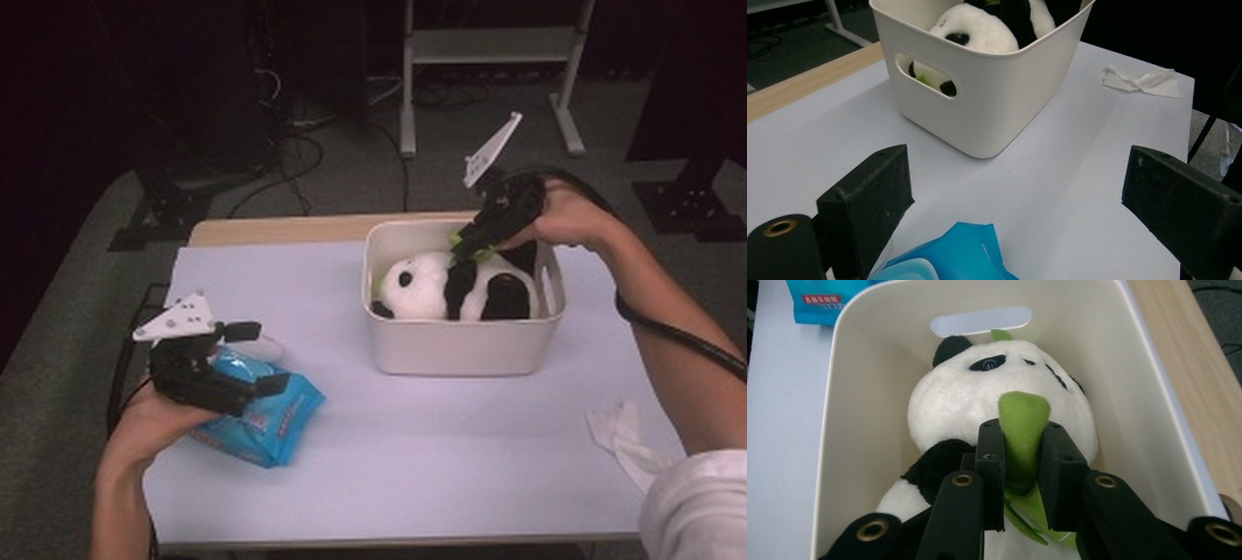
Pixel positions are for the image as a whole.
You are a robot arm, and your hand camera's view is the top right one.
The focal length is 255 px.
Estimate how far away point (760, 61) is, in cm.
162.6
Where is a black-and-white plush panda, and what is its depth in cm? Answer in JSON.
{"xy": [992, 22], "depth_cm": 28.6}
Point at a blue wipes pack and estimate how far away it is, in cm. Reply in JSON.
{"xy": [950, 257], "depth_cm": 16.7}
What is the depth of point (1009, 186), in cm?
29.3
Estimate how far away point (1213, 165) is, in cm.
129.2
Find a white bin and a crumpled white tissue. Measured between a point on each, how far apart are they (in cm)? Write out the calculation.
White bin: pixel (981, 99), depth ≈ 23.7 cm
Crumpled white tissue: pixel (1144, 82), depth ≈ 47.1 cm
Difference in the image plane ≈ 30.1 cm
Depth difference = 47.1 − 23.7 = 23.4 cm
Distance = √(difference in the image plane² + depth difference²) = √(30.1² + 23.4²) = 38.1 cm
